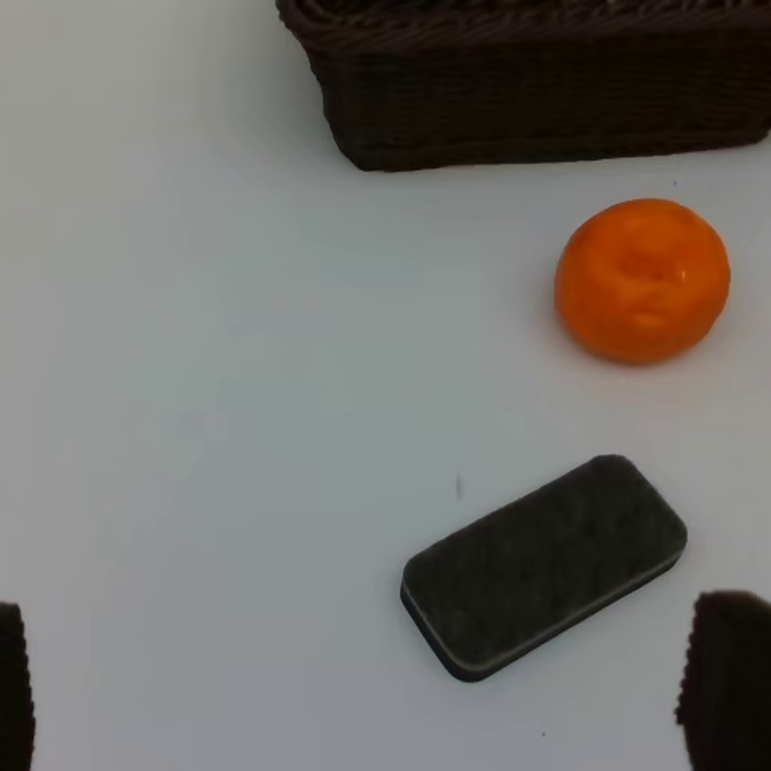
In the picture, is moving to the orange at pixel <643, 277> from the centre a move away from or towards the right edge?
towards
Suppose someone nudged the orange at pixel <643, 277> farther from the gripper. In the camera's view, would it shift right or left?
right
